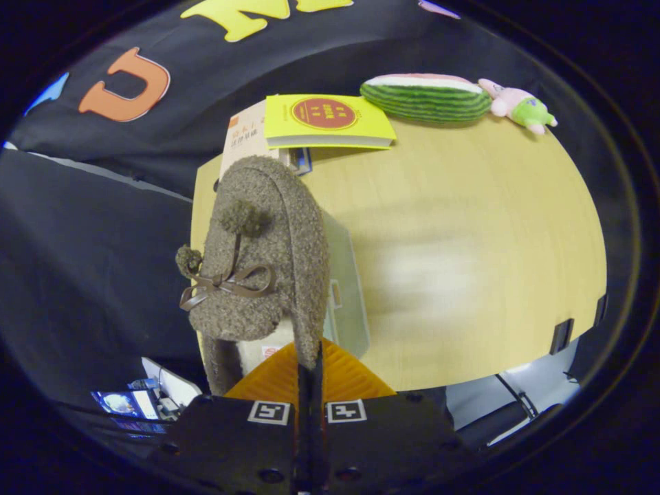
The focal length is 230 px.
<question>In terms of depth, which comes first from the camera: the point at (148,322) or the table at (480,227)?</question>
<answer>The table at (480,227)</answer>
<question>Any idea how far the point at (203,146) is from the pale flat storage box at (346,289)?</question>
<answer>Roughly 78.0 cm</answer>
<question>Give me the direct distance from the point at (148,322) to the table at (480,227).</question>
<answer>Roughly 126.9 cm</answer>
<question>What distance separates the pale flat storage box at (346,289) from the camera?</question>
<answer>Roughly 32.5 cm</answer>
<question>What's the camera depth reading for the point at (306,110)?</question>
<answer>Roughly 39.3 cm</answer>
